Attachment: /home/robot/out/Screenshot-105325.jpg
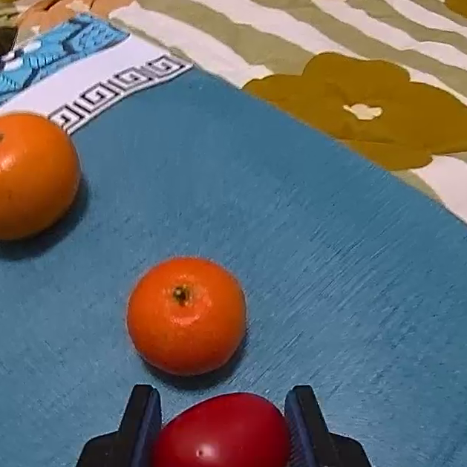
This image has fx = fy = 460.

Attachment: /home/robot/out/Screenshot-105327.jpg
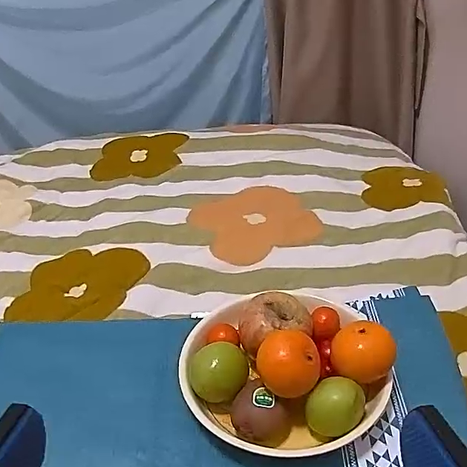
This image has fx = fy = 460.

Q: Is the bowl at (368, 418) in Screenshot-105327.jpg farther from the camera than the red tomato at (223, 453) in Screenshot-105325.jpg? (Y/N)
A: Y
